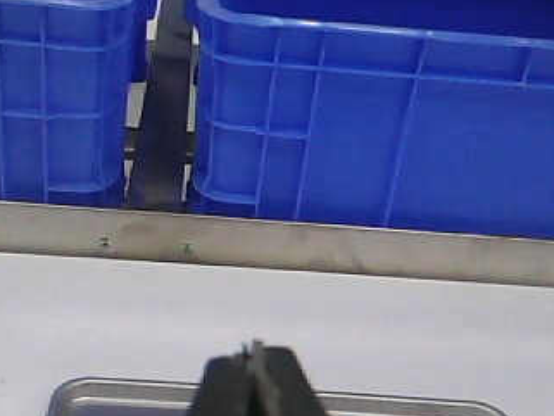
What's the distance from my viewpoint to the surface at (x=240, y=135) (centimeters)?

57.3 centimeters.

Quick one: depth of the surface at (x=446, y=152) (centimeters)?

58.8 centimeters.

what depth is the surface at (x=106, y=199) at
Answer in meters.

0.594 meters.

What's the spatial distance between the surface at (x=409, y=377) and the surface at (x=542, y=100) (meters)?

0.205 meters.

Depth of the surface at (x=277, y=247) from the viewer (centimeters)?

60.7 centimeters.

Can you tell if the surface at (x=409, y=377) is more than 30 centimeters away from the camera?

Yes.

